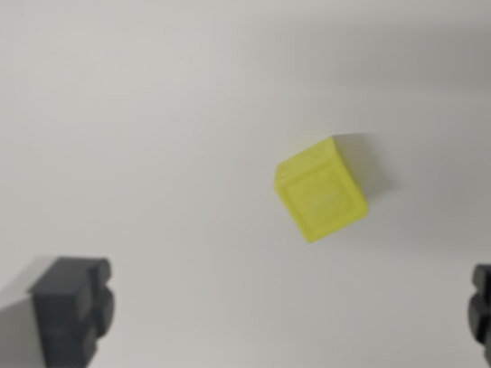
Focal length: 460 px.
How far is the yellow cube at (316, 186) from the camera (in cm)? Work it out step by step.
Physical size ≈ 6.8 cm
Edges: (299, 153), (338, 229)
Size in the image = √((338 - 299)² + (229 - 153)²) = 85 px
Distance from the camera = focal length · physical size / size in the image = 460 · 6.8 / 85 = 36.8 cm
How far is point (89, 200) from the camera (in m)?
0.40
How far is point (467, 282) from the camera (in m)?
0.41
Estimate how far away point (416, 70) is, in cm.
36.2
